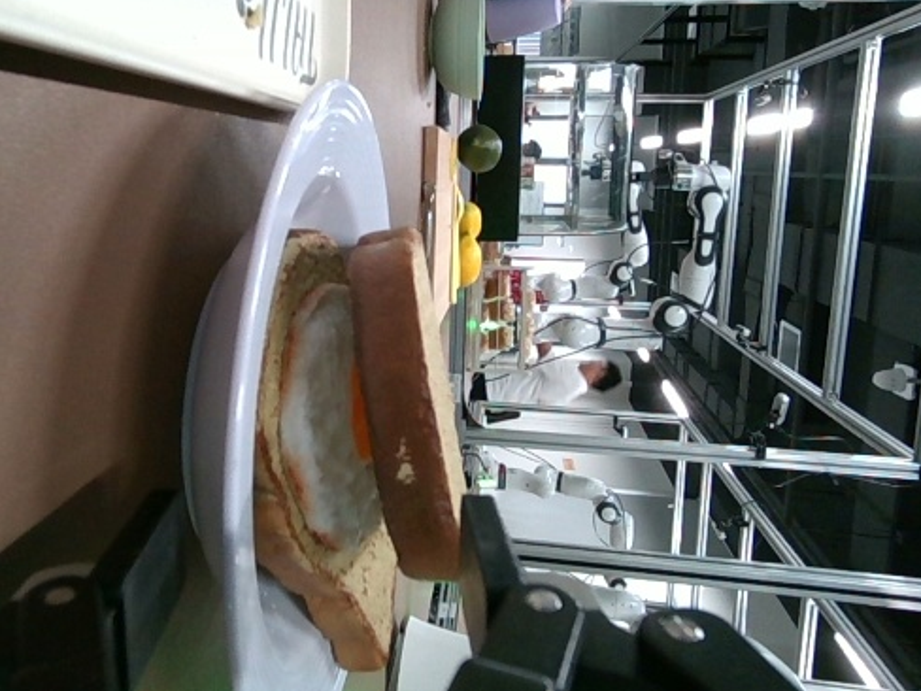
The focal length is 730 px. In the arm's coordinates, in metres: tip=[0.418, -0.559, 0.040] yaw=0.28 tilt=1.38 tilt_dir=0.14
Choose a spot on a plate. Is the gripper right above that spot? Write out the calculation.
Plate: pixel (274, 667)
Where the gripper would land: (248, 544)
Error right in the picture ~ 0.021 m
Error up in the picture ~ -0.052 m
Picture right, in the arm's axes = (cos(yaw), sin(yaw)) = (cos(0.28), sin(0.28)) = (0.961, 0.276)
Picture up, in the arm's axes = (-sin(yaw), cos(yaw)) = (-0.276, 0.961)
Move = error right * picture right + error up * picture up = 0.021 * (0.961, 0.276) + (-0.052) * (-0.276, 0.961) = (0.035, -0.044) m
Goal = tip + move = (0.418, -0.559) + (0.035, -0.044) = (0.453, -0.603) m
Distance to move = sqrt(0.035**2 + (-0.044)**2) = 0.056 m
Lined up (within 0.02 m)? 0.056 >= 0.02, so no
